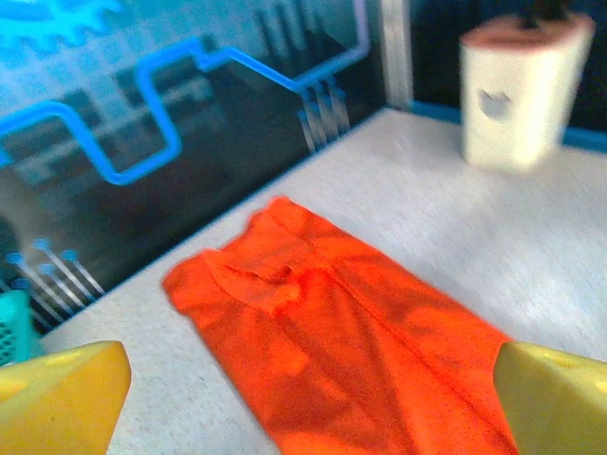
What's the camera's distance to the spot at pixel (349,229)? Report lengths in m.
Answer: roughly 0.597 meters
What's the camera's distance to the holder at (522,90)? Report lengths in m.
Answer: roughly 0.503 meters
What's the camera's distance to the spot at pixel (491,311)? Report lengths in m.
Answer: roughly 0.430 meters
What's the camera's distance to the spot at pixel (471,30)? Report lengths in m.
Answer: roughly 0.709 meters
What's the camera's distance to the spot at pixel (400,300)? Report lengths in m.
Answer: roughly 0.457 meters
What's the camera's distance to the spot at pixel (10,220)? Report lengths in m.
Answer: roughly 0.516 meters
